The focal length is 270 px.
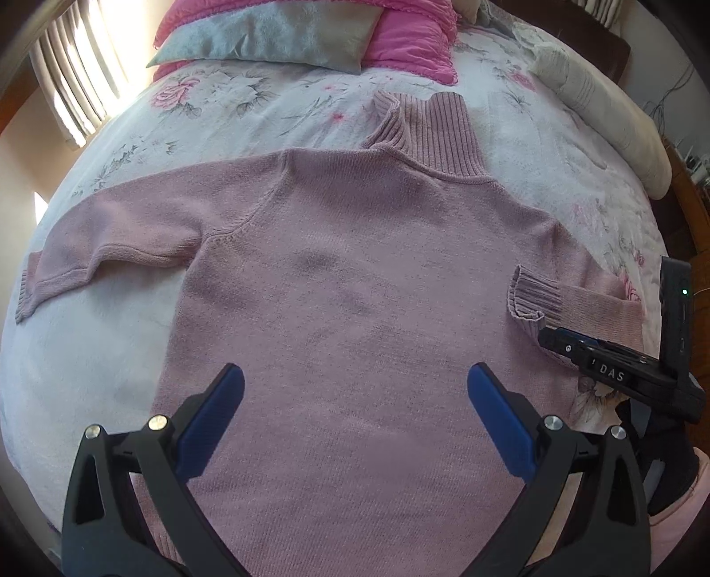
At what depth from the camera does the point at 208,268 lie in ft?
0.772

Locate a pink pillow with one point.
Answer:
(408, 40)

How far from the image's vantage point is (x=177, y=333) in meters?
0.215

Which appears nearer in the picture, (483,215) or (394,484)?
(394,484)

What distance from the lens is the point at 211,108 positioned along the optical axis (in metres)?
0.305

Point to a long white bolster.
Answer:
(608,116)

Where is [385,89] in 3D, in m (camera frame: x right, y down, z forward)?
(0.042, -0.301, 0.324)

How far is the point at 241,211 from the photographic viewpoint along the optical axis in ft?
0.910

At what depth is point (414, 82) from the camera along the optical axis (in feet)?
1.096

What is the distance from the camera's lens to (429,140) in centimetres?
30.4

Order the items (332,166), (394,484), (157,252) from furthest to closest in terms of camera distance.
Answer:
(332,166) → (157,252) → (394,484)

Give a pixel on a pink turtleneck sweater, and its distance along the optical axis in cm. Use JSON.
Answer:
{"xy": [355, 275], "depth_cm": 25.8}

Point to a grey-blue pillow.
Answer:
(275,40)

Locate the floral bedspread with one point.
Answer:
(89,377)

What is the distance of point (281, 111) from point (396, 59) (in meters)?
0.241

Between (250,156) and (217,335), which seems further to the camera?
(250,156)

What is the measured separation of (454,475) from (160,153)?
0.517 metres

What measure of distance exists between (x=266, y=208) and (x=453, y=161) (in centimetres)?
23.2

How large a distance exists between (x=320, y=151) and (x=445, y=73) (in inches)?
11.88

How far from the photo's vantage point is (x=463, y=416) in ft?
0.710

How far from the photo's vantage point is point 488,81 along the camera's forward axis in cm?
38.0

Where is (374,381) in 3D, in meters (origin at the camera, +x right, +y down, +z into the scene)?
(0.015, 0.077, 0.225)
